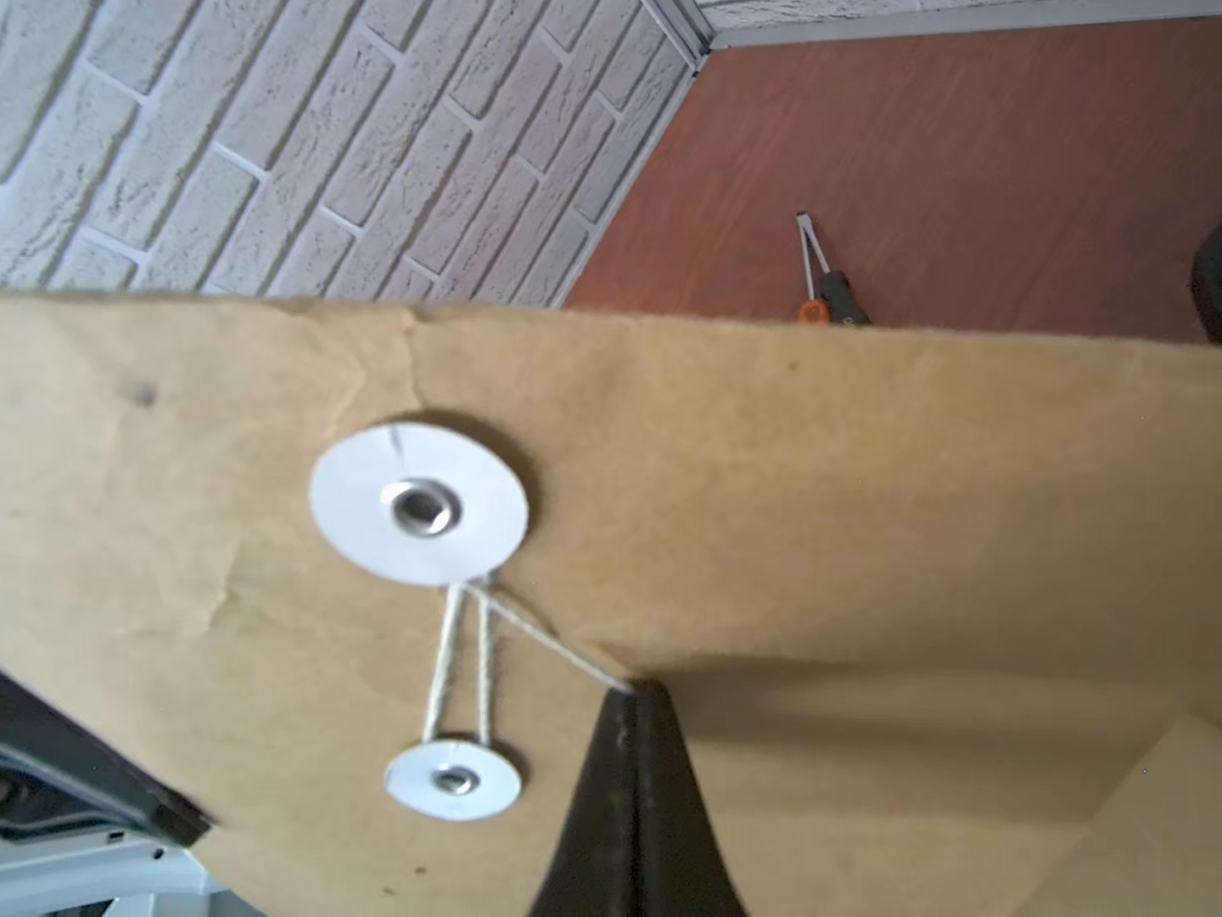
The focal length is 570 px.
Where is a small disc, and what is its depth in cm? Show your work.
Pixel: (454, 780)
Endpoints: (384, 779), (521, 779)
Size in the image = 521 - 384 = 137 px
Real size ≈ 2.5 cm
Distance from the camera = focal length · real size / size in the image = 570 · 2.5 / 137 = 10.4 cm
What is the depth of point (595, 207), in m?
0.71
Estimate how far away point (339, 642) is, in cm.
8.8
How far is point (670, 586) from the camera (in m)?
0.08
